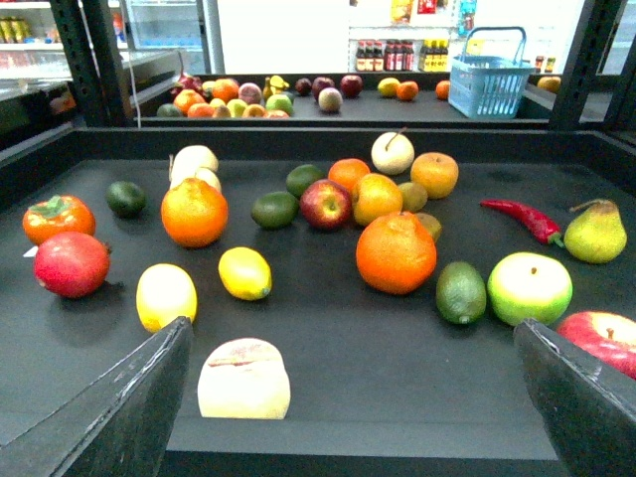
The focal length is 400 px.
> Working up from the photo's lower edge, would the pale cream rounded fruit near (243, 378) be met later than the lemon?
No.
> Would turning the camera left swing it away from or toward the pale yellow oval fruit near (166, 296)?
Toward.
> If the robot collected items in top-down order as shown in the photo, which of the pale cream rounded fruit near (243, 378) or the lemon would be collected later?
The pale cream rounded fruit.
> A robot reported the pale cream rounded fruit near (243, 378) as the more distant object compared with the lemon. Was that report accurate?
No.
